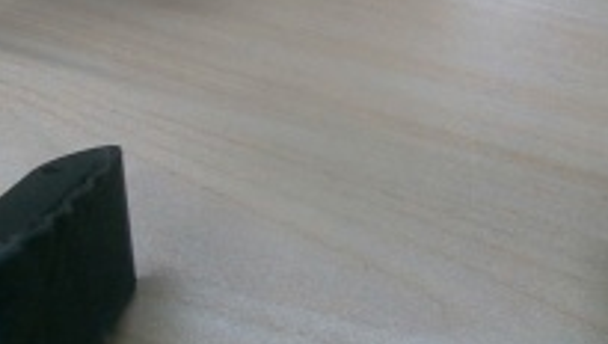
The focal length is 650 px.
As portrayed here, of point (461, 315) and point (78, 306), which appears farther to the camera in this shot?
point (461, 315)

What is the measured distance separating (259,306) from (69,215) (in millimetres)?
39

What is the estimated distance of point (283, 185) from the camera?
11.5cm

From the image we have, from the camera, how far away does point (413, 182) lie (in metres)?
0.114

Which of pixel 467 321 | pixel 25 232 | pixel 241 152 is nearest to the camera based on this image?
pixel 25 232

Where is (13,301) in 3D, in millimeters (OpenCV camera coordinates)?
(-28, 12, 63)

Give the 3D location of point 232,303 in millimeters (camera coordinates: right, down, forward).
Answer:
(-11, 20, 103)

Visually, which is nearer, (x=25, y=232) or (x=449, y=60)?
(x=25, y=232)

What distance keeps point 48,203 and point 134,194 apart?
43 mm

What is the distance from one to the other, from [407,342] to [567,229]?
0.034 metres

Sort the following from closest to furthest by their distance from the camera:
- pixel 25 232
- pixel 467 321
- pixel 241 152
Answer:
pixel 25 232, pixel 467 321, pixel 241 152

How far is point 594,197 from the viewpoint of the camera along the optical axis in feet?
0.363

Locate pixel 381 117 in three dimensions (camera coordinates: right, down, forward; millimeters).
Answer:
(15, -11, 123)

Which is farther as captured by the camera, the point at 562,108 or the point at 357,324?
the point at 562,108

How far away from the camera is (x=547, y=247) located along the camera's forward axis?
10.6 cm

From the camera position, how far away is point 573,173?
114mm

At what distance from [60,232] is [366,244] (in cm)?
5.2

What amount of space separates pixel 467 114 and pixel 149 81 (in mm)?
63

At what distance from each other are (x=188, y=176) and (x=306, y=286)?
31 millimetres

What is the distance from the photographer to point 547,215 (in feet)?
0.358

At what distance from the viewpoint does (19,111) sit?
0.127 m

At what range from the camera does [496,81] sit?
127mm

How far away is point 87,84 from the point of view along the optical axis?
13.0 centimetres
